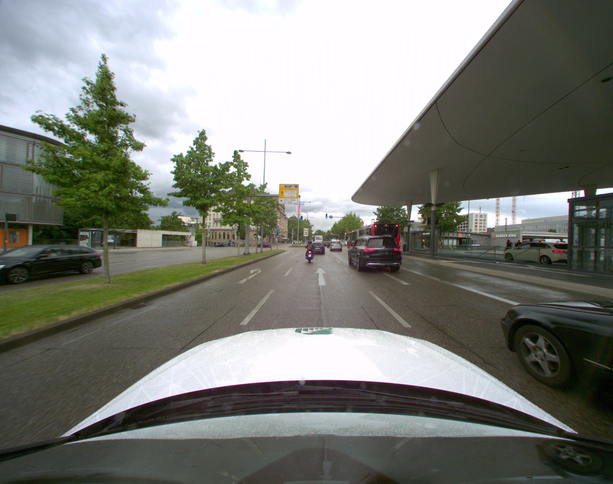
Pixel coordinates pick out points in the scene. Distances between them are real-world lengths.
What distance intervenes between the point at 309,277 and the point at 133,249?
128 ft

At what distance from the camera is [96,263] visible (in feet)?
39.2

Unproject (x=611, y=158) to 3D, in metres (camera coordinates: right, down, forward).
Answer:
(19.58, -5.30, 14.93)

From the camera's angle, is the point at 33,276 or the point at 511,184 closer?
the point at 33,276

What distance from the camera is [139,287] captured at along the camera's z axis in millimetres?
7077

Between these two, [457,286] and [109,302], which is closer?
[109,302]

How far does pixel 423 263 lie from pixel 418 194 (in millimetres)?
15878

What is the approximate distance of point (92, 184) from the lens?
22.7 ft

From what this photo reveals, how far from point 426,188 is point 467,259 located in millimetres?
10498

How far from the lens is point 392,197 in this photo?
30232mm

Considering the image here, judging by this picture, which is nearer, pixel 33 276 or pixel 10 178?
pixel 33 276

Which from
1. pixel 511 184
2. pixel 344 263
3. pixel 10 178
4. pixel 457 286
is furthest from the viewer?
pixel 10 178

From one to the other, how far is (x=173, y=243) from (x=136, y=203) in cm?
5438

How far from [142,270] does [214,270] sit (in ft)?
18.7

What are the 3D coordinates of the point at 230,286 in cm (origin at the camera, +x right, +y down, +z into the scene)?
(-273, 155, 784)

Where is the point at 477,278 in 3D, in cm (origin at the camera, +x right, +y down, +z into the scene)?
(651, 147, 896)

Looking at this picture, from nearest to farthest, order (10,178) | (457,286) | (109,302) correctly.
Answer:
1. (109,302)
2. (457,286)
3. (10,178)

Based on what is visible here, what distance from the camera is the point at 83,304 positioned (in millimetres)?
5137

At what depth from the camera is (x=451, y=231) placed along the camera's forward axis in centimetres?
4427

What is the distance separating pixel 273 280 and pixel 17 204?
37.6m

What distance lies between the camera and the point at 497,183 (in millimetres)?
21883

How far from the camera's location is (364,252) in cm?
1073

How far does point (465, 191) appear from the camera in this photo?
25.4 metres
